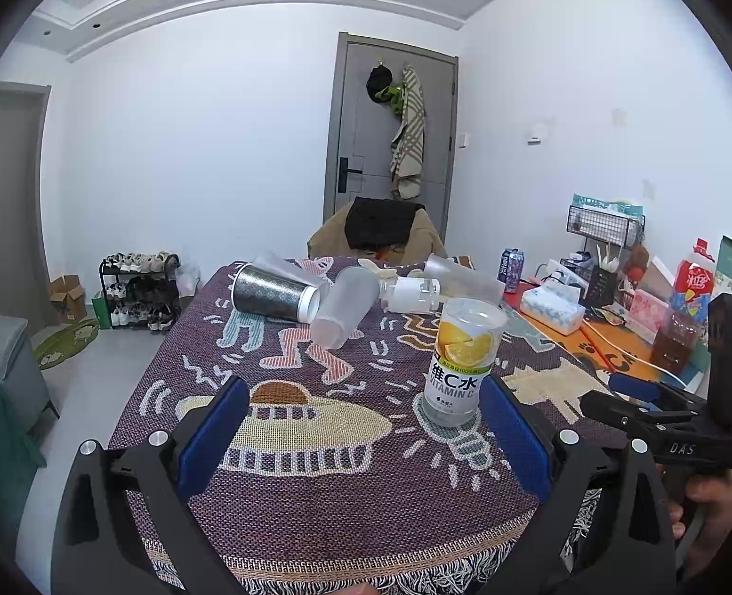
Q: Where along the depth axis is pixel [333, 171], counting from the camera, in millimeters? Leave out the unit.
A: 1744
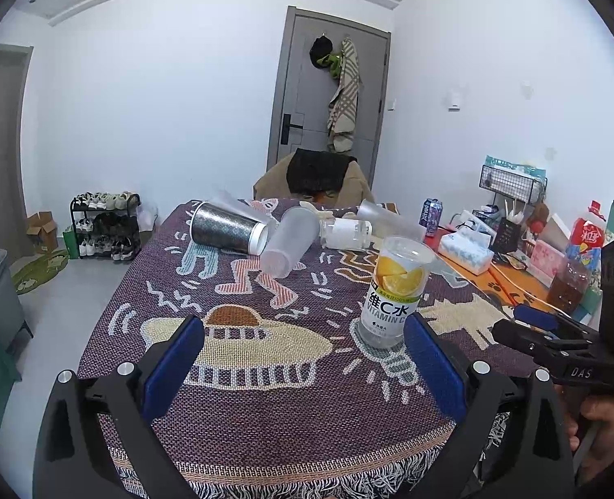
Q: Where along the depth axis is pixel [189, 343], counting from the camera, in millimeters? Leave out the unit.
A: 94
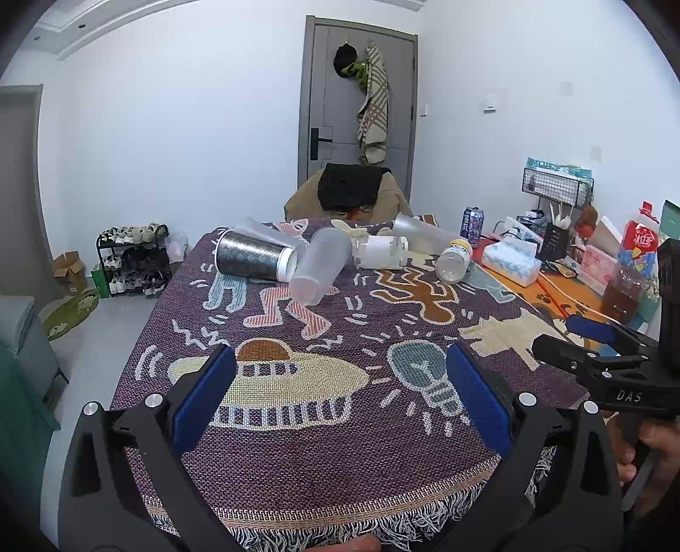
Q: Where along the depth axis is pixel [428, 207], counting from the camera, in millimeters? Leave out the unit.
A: 1781
